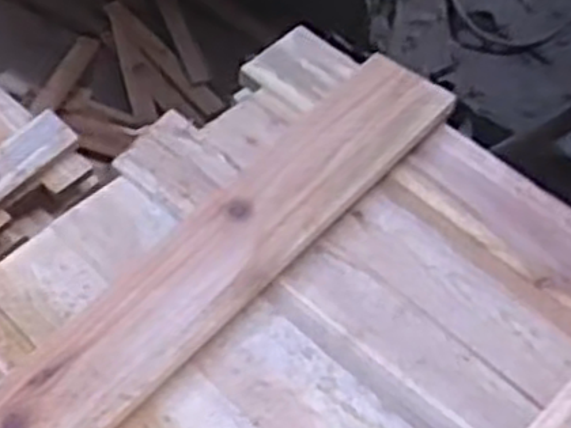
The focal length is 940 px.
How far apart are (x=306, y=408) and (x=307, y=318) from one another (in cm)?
7.6

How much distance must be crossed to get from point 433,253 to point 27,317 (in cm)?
32.8

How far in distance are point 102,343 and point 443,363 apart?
25.5cm

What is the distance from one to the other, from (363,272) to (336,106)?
161 millimetres

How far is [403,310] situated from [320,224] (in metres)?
0.095

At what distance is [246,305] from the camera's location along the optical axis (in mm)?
737

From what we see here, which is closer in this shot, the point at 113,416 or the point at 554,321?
the point at 113,416

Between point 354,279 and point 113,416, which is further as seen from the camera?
point 354,279

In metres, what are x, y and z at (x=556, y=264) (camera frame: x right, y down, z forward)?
(0.207, 0.043, 0.803)

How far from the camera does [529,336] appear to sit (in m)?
0.761

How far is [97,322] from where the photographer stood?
695 millimetres

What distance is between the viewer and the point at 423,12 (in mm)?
2330

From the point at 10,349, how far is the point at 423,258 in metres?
0.336

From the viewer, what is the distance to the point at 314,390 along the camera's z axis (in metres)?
0.707

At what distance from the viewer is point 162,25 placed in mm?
2752

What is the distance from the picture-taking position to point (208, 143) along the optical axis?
84.6 centimetres

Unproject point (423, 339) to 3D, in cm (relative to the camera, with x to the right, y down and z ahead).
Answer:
(10.2, 9.6, 74.8)

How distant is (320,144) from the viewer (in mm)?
818

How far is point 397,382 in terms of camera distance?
0.721 metres

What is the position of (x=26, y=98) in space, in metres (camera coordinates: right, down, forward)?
(-0.670, -0.306, 2.415)

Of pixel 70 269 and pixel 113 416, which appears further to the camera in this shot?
pixel 70 269
